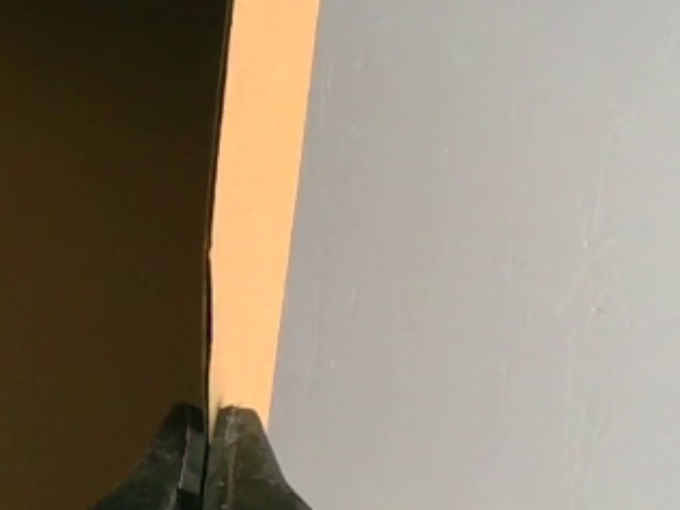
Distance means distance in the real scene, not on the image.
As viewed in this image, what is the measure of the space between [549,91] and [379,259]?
0.478ft

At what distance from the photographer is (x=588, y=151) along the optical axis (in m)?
0.590

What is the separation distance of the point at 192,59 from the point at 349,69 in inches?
15.79

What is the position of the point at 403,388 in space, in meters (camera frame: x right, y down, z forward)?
(0.040, 0.086, 0.601)

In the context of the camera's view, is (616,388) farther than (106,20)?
Yes

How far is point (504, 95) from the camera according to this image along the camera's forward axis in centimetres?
59.6

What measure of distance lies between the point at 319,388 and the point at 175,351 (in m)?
0.416

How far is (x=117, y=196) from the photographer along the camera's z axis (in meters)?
0.207

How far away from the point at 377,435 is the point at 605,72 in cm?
26.5

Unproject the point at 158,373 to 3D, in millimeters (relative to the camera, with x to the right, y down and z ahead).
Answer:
(-39, 25, 197)

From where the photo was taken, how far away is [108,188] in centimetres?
20.8

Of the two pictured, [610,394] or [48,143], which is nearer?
[48,143]

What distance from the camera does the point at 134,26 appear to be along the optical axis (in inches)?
8.50

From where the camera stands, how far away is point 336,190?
1.991 feet

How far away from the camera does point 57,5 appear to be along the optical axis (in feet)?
0.719

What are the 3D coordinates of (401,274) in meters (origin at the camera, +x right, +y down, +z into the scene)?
(0.038, 0.013, 0.602)

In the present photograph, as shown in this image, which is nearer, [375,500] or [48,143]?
[48,143]

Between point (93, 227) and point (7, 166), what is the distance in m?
0.027

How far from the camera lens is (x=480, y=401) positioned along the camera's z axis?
0.596m

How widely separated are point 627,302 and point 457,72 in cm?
17.6

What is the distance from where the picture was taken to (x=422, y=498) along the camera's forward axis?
0.600 meters
